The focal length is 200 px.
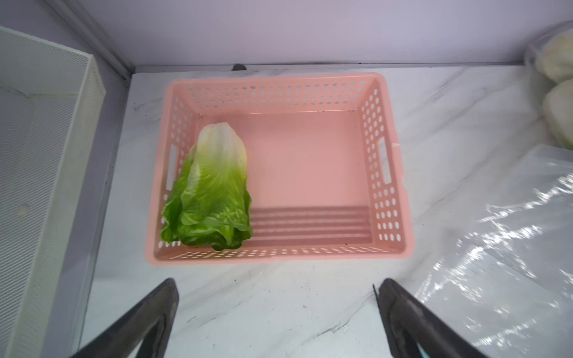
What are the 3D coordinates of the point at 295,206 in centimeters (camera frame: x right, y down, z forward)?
(2.3, 4.8, 34.3)

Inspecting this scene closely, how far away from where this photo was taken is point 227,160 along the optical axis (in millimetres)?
268

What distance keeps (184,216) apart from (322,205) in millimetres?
212

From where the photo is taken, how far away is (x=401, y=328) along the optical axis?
81 millimetres

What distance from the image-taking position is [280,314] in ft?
1.001

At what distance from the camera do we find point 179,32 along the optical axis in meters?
0.368

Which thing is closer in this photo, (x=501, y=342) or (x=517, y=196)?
(x=501, y=342)

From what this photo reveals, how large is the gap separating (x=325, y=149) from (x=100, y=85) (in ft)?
1.037

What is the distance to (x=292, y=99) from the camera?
35.4cm

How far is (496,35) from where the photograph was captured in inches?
14.83

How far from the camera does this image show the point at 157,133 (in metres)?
0.377

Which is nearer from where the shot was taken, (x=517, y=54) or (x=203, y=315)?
(x=203, y=315)

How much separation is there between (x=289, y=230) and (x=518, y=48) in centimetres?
56.9

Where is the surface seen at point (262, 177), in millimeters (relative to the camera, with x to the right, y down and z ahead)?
(-36, 1, 356)

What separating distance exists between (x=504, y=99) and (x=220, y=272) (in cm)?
60.9

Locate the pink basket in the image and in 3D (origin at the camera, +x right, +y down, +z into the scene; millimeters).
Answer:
(278, 257), at (-4, 93, 247)

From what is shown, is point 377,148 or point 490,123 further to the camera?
point 490,123

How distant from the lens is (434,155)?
36.5cm
